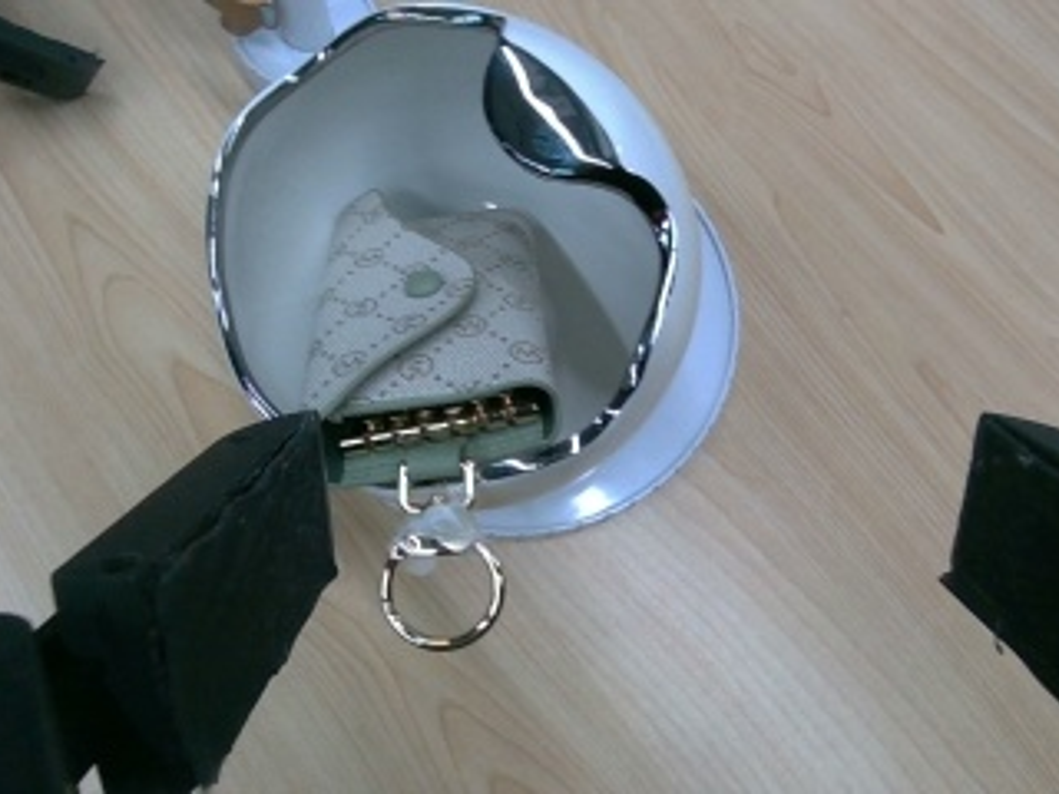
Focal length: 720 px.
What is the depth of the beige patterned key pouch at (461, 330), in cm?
18.4
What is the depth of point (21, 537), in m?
0.24
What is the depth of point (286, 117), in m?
0.20
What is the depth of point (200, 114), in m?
0.29
